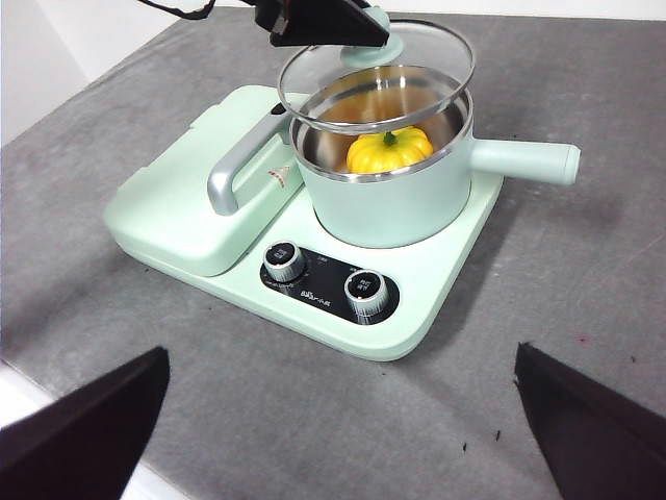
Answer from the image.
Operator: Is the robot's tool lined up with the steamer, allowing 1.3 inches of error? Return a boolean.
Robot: false
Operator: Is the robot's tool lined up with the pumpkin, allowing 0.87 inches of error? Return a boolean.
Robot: false
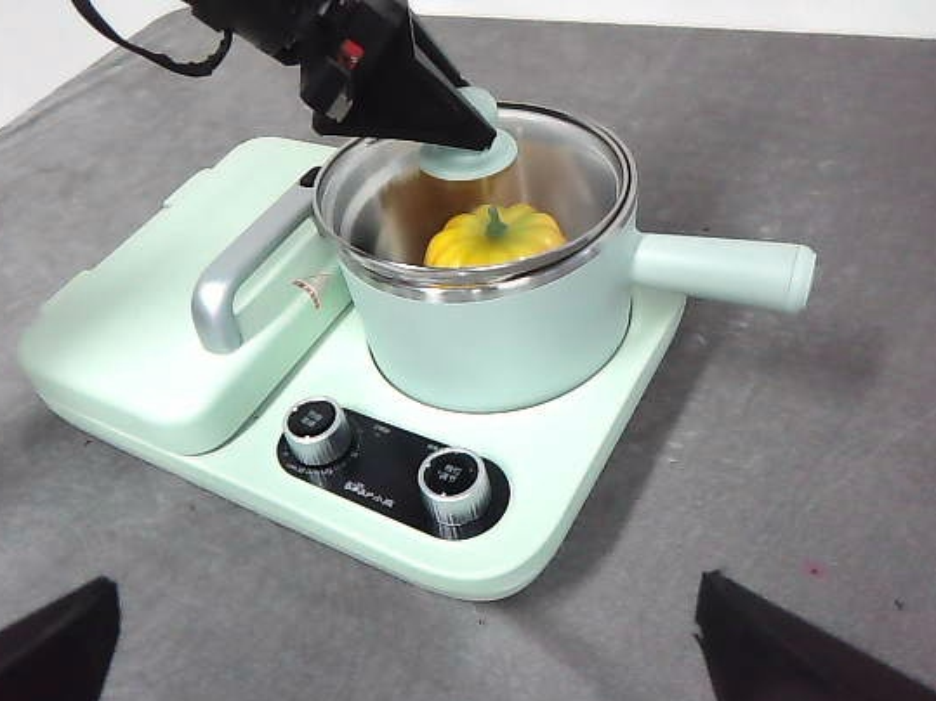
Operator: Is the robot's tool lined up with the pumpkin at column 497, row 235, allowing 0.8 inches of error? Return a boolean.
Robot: false
